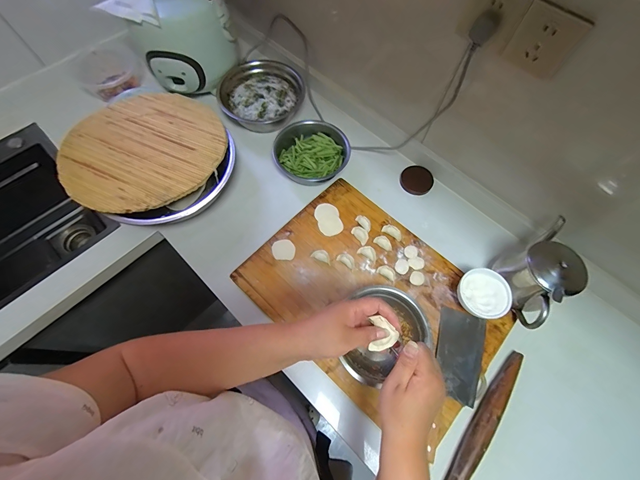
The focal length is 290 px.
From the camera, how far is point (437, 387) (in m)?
0.316

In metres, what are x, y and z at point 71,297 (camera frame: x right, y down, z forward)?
(-0.534, 0.123, 0.624)

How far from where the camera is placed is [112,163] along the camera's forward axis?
24.86 inches

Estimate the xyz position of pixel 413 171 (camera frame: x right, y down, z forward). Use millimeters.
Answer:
(243, -178, 757)

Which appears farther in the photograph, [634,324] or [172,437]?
[634,324]

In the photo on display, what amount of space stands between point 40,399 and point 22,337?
54.9 cm

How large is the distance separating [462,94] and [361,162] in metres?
0.364

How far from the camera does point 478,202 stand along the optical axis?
27.88 inches

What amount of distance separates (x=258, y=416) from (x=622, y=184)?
0.909m

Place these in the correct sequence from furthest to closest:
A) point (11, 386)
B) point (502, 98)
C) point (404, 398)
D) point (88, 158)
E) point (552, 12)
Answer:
point (502, 98), point (88, 158), point (552, 12), point (404, 398), point (11, 386)

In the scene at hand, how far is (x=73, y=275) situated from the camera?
62.9 cm

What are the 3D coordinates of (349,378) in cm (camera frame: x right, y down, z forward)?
(5.6, 25.9, 54.5)

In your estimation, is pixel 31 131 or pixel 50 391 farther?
pixel 31 131

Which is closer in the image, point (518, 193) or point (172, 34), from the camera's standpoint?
point (172, 34)

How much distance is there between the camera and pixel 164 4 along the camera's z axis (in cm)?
66.8

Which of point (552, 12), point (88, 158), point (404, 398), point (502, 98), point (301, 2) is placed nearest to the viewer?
point (404, 398)

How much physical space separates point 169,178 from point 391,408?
585mm

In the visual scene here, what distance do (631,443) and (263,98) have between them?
44.09 inches

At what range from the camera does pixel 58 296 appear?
0.608m

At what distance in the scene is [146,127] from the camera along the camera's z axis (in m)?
0.675

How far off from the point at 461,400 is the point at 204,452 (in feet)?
1.558

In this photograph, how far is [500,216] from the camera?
686 mm

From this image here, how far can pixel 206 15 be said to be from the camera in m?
0.699
